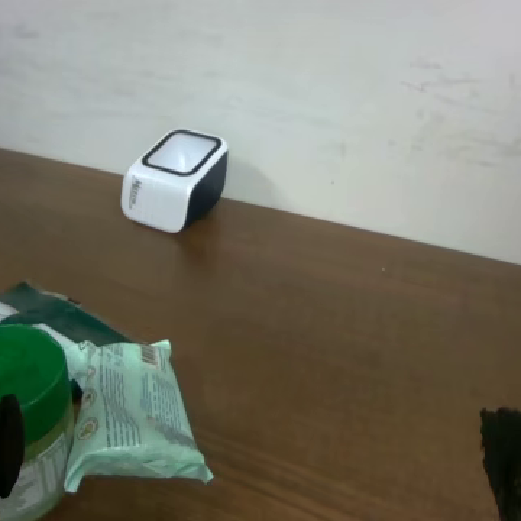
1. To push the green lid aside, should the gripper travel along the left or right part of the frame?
Left.
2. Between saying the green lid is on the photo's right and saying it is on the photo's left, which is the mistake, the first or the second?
The first.
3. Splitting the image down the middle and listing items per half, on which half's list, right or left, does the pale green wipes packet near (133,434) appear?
Left.
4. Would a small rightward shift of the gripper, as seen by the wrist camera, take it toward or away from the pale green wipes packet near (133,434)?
Away from.
